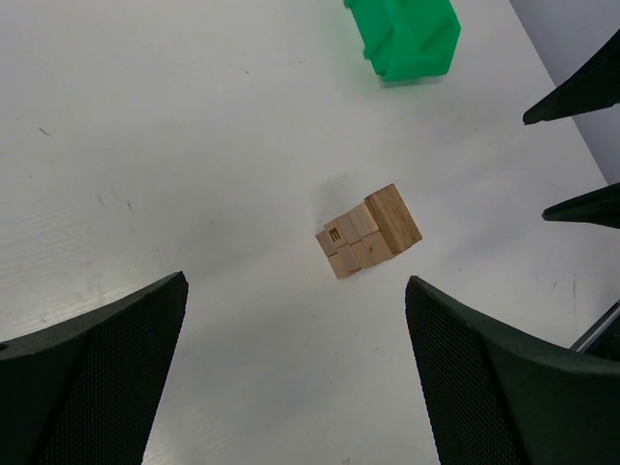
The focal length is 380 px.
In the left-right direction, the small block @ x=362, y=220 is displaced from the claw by 5.6cm right.
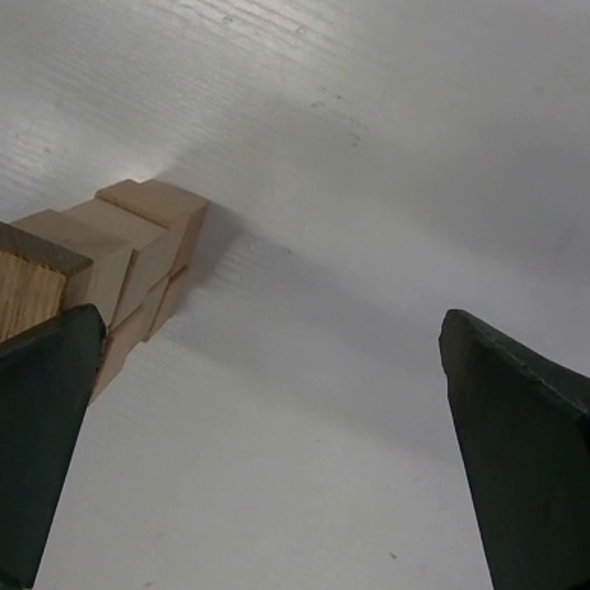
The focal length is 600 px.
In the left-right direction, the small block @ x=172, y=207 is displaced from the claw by 4.1cm left.
